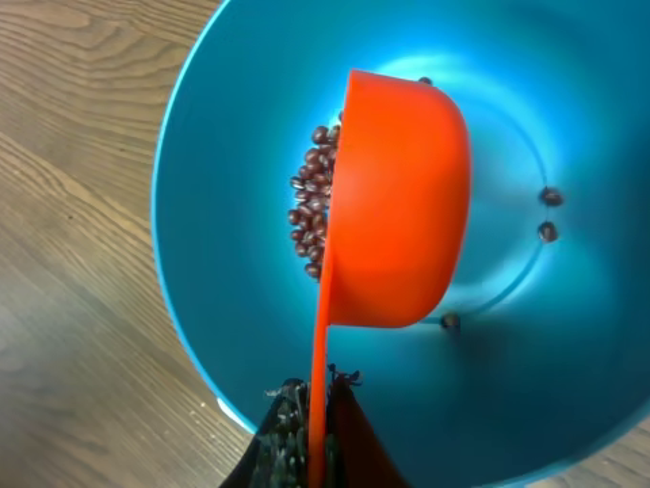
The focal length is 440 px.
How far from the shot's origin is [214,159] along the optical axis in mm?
174

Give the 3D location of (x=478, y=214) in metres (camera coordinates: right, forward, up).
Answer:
(0.058, 0.166, 0.011)

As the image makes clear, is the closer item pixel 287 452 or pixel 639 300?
pixel 287 452

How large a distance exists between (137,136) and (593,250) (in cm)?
28.9

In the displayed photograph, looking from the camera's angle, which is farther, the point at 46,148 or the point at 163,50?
the point at 46,148

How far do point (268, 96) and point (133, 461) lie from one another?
267mm

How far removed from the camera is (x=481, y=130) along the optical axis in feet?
0.546

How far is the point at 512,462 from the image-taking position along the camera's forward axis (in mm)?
106

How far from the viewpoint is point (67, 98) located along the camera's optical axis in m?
0.350

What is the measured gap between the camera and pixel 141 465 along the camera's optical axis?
299 millimetres

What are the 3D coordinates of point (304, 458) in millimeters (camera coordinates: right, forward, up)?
(-3, 62, -30)

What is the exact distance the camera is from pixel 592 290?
0.460ft

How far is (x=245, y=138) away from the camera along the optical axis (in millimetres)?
182

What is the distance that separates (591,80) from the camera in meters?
0.138

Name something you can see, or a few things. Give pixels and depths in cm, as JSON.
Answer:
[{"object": "tilted scoop", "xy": [398, 204], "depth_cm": 8.1}]

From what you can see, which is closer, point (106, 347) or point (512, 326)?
point (512, 326)

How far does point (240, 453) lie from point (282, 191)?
165 millimetres

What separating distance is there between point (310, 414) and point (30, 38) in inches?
17.56
